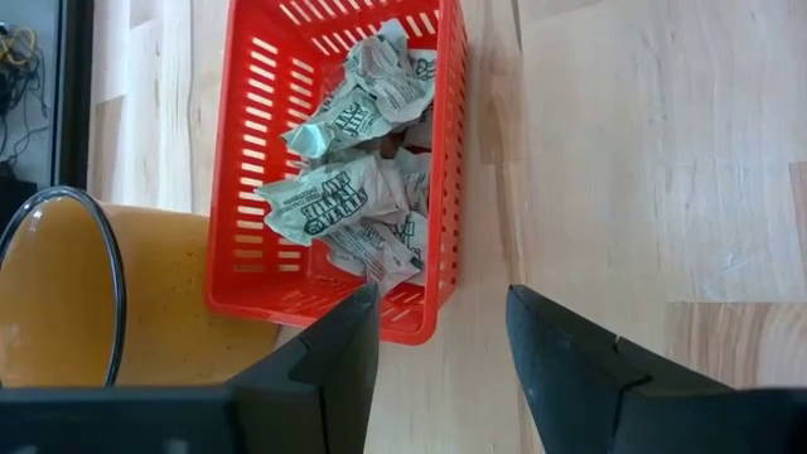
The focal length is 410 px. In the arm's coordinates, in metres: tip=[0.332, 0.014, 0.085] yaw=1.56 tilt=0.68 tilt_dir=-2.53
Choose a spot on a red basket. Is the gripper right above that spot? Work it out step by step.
Red basket: pixel (275, 283)
Where the gripper would land: (508, 304)
Gap right in the image ≈ -0.110 m
Gap up in the image ≈ 0.011 m
Image right, in the arm's axes = (cos(yaw), sin(yaw)) = (cos(1.56), sin(1.56)) = (0.011, 1.000)
Image up, in the arm's axes = (-sin(yaw), cos(yaw)) = (-1.000, 0.011)
Move = gap right × image right + gap up × image up = -0.110 × (0.011, 1.000) + 0.011 × (-1.000, 0.011) = (-0.012, -0.110) m
Goal = tip + move = (0.332, 0.014) + (-0.012, -0.110) = (0.320, -0.096) m
Length of the move = √((-0.012)² + (-0.110)²) = 0.111 m
Lined up (within 0.02 m)? 0.111 ≥ 0.02, so no
